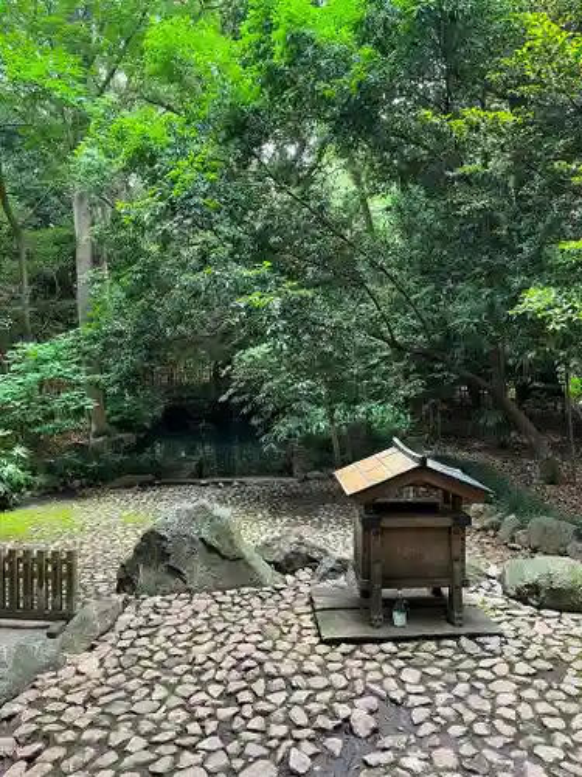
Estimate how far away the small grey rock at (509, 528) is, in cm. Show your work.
Endpoints: (517, 517), (500, 541)
Physical span ≈ 35.5 cm
Span in the image = √((517 − 500)² + (541 − 517)²) = 29 px
Focal length ≈ 560 px
Distance from the camera = focal length × physical span / span in the image = 560 × 35.5 / 29 = 685.5 cm
